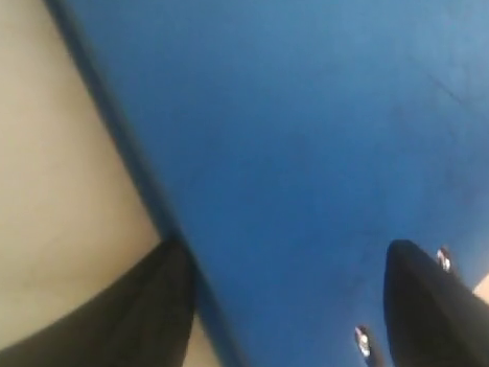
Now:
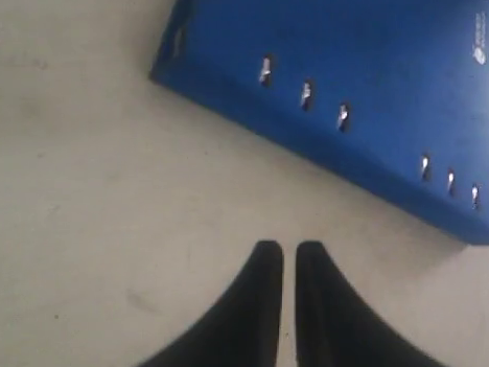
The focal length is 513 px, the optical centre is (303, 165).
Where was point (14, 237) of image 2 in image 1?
out of view
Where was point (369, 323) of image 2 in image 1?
on the gripper
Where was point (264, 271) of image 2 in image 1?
on the gripper
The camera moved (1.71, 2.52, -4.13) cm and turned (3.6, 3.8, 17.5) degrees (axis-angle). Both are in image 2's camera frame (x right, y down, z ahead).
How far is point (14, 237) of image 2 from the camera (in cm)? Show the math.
Same point in image 1: out of view, so can't triangulate
Depth by eye ≈ 14.0 cm
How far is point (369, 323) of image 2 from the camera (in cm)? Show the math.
Same point in image 1: it moves with the camera, so can't triangulate
Depth by eye ≈ 8.2 cm
